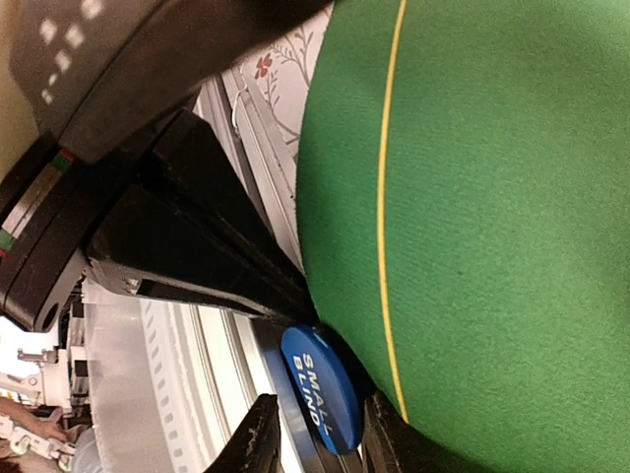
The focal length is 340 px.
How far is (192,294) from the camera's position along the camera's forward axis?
112mm

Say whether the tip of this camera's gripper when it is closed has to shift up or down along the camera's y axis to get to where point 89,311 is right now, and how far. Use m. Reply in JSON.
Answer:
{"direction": "down", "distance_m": 0.073}

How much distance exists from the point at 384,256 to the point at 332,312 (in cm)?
2.5

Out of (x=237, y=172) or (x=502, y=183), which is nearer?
(x=502, y=183)

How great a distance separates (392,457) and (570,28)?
107 mm

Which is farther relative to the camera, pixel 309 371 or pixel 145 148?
pixel 309 371

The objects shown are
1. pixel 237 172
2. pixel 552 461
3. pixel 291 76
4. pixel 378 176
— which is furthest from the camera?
pixel 237 172

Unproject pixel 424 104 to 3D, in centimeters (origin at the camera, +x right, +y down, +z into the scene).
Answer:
(2.8, -3.4, 8.1)

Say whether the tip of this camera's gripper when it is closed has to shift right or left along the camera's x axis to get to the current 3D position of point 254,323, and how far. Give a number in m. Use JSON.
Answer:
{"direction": "left", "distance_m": 0.025}

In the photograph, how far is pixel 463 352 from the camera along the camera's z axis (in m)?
0.065

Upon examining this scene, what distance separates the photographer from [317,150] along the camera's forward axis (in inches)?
4.22

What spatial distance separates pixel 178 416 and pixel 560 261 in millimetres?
191

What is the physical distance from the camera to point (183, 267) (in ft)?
0.264

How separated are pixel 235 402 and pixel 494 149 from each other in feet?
0.422

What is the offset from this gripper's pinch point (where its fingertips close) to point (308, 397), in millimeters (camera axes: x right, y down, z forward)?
(-4, 2, 10)

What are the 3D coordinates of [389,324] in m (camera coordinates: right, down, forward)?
(0.018, 0.022, 0.080)

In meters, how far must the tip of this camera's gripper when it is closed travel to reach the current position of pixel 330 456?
0.024

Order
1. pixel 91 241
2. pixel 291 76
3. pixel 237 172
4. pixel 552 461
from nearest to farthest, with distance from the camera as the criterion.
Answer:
1. pixel 552 461
2. pixel 91 241
3. pixel 291 76
4. pixel 237 172

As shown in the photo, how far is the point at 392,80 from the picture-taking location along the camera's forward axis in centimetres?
8.9

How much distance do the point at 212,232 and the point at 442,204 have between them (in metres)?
0.066

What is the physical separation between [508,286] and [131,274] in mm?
87

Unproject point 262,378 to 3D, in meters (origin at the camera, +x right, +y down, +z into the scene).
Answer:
(-0.020, 0.053, 0.115)

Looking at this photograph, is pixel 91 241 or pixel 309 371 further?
pixel 309 371

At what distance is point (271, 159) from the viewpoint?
0.162 meters

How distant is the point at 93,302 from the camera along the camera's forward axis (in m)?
0.416

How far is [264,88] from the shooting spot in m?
0.144

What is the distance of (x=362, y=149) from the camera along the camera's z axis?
0.094 m
